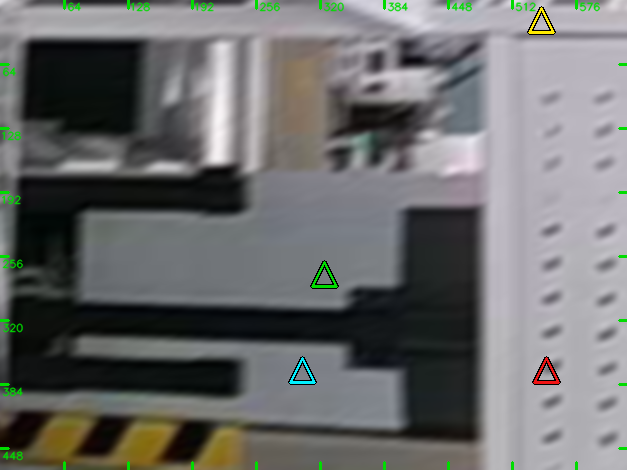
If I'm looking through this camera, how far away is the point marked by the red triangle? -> 0.48 m
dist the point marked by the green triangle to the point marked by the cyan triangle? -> 0.22 m
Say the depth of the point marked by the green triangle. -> 2.24 m
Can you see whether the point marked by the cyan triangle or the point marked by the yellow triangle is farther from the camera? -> the point marked by the cyan triangle
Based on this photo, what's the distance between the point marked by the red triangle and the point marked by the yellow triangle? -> 0.17 m
